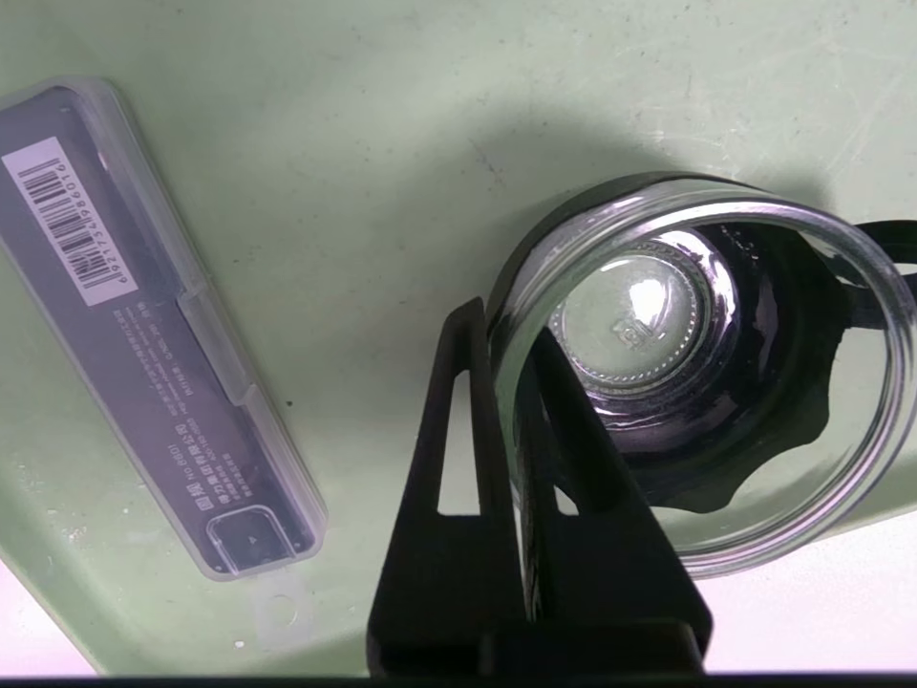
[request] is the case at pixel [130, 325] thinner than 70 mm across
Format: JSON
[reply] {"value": true}
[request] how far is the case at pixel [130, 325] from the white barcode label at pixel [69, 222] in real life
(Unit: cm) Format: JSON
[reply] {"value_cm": 2.5}
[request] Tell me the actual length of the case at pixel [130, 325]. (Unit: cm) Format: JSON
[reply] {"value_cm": 12.4}
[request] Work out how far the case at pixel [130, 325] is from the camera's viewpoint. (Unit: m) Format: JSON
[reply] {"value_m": 0.138}
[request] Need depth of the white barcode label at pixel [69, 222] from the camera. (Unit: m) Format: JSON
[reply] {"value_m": 0.129}
